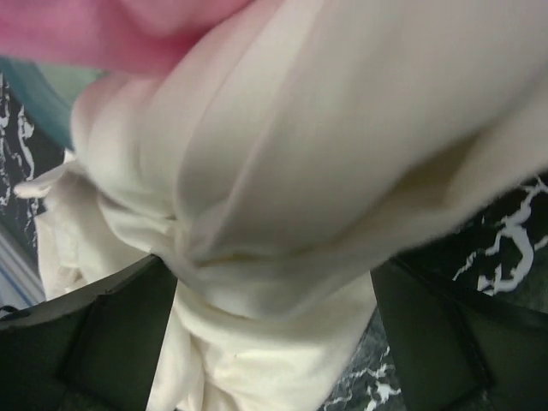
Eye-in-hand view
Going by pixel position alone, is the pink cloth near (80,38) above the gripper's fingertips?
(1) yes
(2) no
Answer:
1
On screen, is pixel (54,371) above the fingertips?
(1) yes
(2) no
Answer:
2
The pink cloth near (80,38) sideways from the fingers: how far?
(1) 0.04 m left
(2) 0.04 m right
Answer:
1
